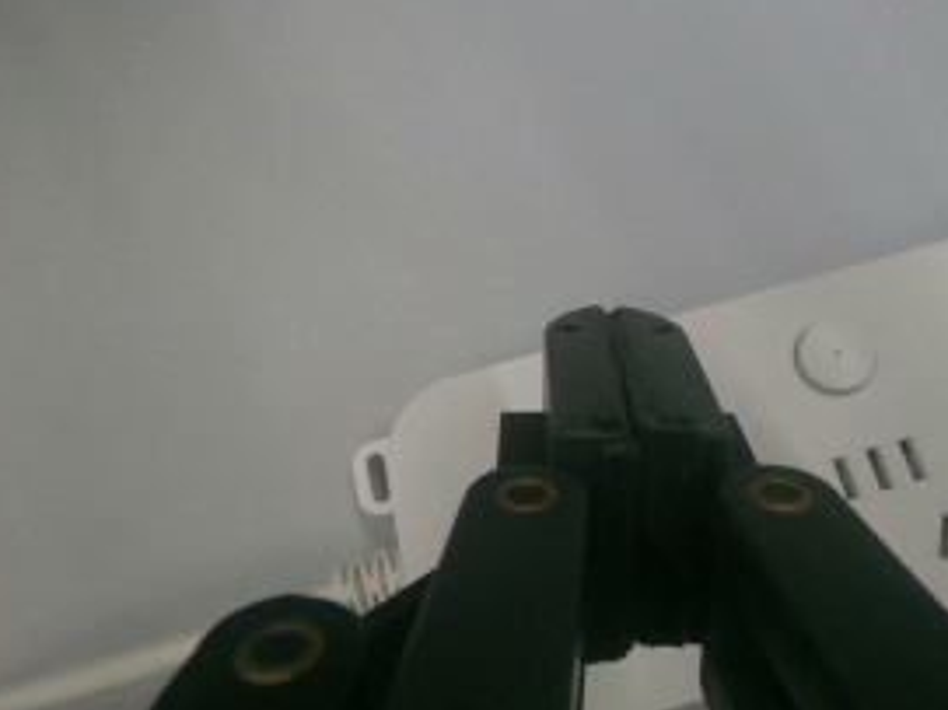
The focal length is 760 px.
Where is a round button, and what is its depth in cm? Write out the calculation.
Pixel: (834, 355)
Edges: (805, 331), (859, 385)
Apparent span = √((859 − 805)² + (385 − 331)²) = 76 px
Actual span ≈ 1.4 cm
Distance from the camera = focal length × actual span ÷ apparent span = 760 × 1.4 ÷ 76 = 14.0 cm
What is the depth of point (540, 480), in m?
0.073
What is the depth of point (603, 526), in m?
0.075
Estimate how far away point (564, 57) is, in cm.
20.6
